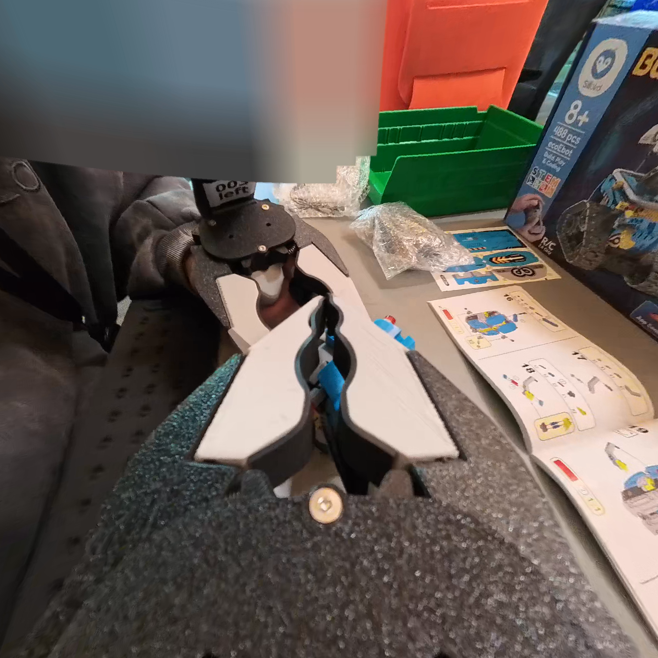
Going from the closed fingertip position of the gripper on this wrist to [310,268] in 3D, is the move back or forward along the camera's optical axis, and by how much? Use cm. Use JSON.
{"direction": "forward", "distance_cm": 5.3}

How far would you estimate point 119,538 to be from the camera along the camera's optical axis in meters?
0.050

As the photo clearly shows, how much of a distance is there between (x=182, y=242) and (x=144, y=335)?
102mm

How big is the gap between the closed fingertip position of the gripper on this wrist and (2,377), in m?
0.232

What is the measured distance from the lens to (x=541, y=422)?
0.756 ft

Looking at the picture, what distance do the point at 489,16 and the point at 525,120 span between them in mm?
169

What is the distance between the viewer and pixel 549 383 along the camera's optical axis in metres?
0.250

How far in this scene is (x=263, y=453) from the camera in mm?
65

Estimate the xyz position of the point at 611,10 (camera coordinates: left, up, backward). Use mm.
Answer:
(-2539, 2862, -2481)

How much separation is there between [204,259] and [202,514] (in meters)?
0.180

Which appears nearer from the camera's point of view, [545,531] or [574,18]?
[545,531]

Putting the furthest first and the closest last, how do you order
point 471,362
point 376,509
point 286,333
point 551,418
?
point 471,362 → point 551,418 → point 286,333 → point 376,509

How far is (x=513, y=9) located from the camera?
0.449 meters

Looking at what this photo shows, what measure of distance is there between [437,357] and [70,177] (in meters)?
0.381

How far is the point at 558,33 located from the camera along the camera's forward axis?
31.20 inches

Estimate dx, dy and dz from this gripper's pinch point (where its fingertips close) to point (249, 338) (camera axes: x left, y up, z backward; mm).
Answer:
(49, -21, -19)

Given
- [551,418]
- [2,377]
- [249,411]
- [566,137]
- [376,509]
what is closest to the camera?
[376,509]

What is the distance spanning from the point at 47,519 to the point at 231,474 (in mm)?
229

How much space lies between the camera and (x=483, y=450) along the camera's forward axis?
0.213ft

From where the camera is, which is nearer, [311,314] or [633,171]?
[311,314]

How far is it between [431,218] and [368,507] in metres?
0.497

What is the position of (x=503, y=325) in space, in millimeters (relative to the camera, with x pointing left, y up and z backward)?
(-197, 4, -312)

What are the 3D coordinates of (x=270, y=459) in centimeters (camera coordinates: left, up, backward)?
(1.4, -3.1, -6.6)

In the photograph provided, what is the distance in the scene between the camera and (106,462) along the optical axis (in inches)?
8.07

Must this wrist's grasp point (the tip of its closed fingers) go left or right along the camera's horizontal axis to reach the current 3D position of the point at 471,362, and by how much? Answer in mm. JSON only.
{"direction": "right", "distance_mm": 145}

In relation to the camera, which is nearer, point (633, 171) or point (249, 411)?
point (249, 411)

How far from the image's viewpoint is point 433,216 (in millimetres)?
470
